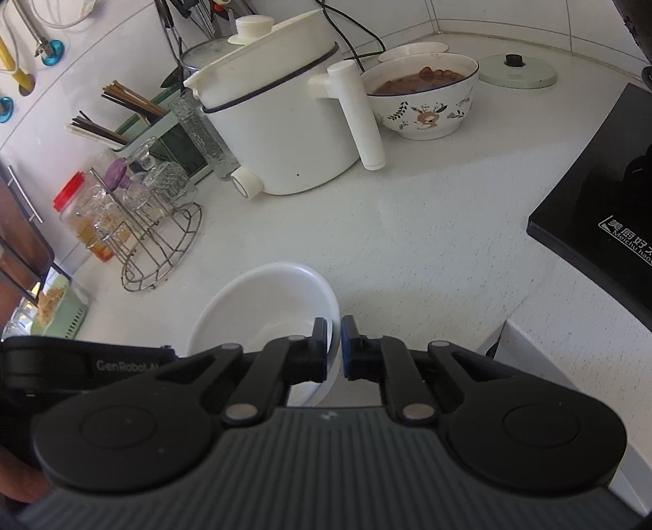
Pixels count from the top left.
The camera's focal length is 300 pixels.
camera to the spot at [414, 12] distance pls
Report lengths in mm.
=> 593 millimeters.
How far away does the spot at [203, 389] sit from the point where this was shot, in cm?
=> 6.1 centimeters.
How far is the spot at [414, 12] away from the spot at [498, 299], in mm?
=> 787 millimeters.
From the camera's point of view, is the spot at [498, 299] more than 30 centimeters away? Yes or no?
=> No.
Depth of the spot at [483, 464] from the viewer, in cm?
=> 3.7 centimeters.
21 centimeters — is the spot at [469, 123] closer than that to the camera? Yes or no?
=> No.
